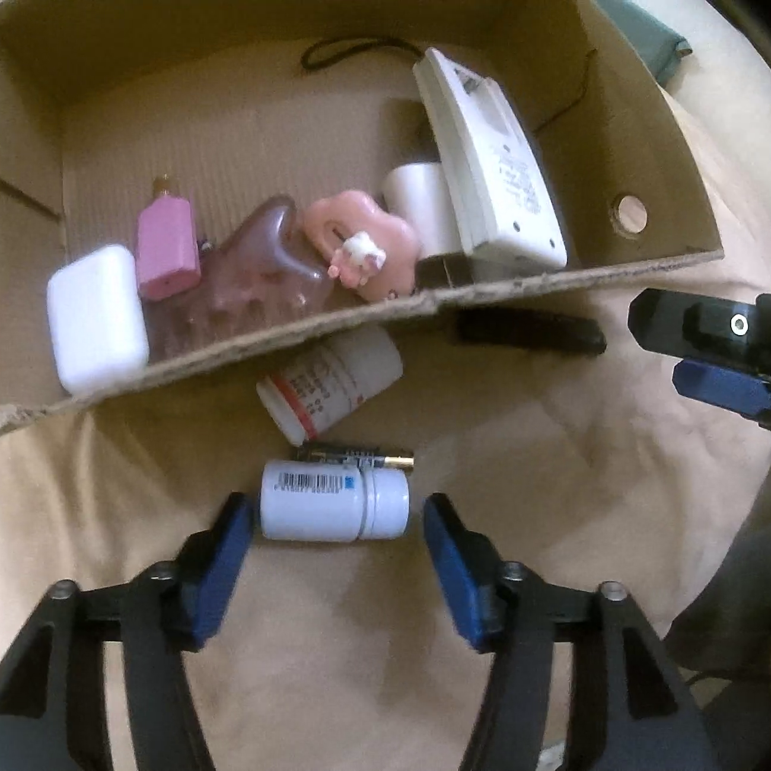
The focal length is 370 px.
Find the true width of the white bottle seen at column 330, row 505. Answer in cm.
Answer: 2.6 centimetres
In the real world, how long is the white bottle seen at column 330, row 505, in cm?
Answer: 4.7 centimetres
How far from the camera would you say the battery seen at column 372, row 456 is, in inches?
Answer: 5.2 inches
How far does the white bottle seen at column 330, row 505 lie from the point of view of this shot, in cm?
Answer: 10.8 centimetres
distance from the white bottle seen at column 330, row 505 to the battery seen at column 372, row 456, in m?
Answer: 0.030 metres
